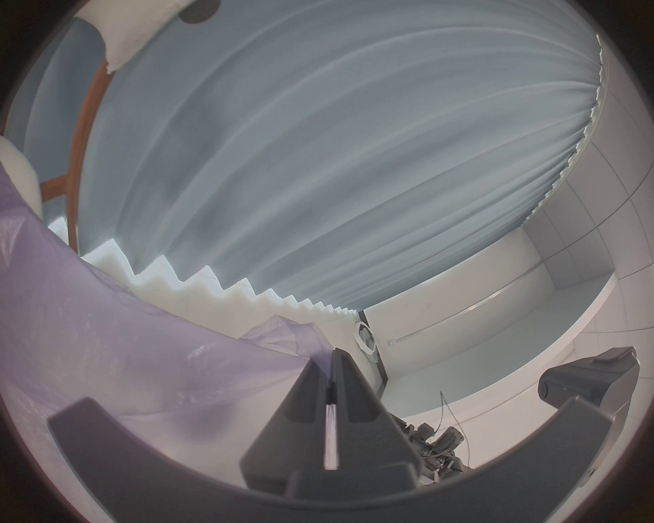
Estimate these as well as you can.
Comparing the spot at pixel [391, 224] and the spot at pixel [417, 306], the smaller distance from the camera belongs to the spot at pixel [391, 224].
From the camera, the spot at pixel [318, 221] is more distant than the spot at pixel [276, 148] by 0.212 m.
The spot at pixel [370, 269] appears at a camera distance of 1.091 m.
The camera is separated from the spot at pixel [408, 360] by 2.019 m.
